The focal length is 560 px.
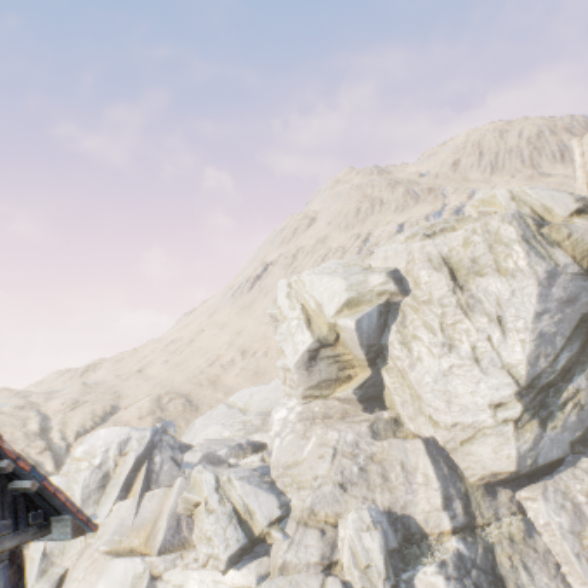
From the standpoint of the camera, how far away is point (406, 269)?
34407 mm

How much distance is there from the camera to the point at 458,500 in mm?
27042

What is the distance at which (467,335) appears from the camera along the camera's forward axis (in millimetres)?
29915

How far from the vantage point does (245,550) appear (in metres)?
26.1

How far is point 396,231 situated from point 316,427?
49.4 meters

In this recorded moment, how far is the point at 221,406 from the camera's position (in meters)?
44.1

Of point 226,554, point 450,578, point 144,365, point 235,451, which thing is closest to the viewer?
point 450,578

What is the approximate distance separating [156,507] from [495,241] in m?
23.8

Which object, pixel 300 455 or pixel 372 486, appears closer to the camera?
pixel 372 486

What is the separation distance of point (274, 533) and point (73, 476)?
45.8 feet

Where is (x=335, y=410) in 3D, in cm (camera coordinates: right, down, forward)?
(256, 726, 3350)

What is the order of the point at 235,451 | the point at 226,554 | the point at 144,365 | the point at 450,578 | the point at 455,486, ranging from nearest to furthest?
the point at 450,578
the point at 226,554
the point at 455,486
the point at 235,451
the point at 144,365

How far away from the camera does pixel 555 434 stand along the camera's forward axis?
90.2 ft

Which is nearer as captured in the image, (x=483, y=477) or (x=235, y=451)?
(x=483, y=477)

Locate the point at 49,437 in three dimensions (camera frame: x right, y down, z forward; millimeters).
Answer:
(-21667, 12945, 48084)

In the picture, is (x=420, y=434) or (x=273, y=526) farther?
(x=420, y=434)

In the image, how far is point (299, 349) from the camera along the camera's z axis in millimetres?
34660

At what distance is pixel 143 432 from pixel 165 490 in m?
4.55

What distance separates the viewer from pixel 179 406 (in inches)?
2035

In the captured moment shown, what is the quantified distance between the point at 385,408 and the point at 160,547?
14.8 metres

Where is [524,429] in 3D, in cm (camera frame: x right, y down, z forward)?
(1162, 692, 2750)

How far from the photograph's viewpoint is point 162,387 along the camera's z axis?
5849cm

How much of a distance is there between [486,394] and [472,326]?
376 centimetres
